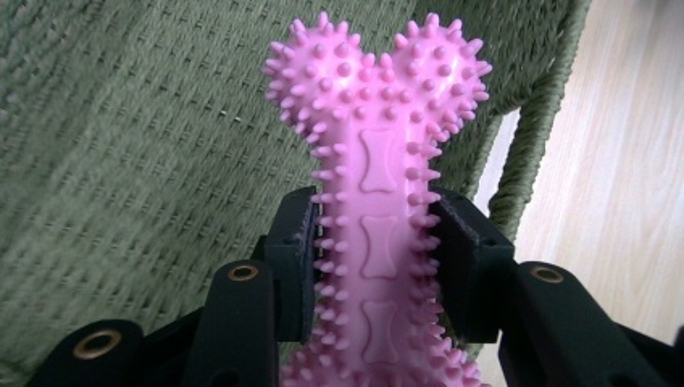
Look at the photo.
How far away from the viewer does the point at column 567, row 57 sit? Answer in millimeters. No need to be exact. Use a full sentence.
The point at column 567, row 57 appears at a camera distance of 134 millimeters.
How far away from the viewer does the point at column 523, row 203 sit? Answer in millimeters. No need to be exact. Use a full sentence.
The point at column 523, row 203 appears at a camera distance of 126 millimeters.
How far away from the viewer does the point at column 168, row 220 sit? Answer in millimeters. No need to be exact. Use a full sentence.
The point at column 168, row 220 appears at a camera distance of 220 millimeters.
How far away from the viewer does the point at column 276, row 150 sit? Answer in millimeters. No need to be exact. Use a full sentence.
The point at column 276, row 150 appears at a camera distance of 232 millimeters.
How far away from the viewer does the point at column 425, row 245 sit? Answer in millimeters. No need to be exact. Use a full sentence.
The point at column 425, row 245 appears at a camera distance of 75 millimeters.
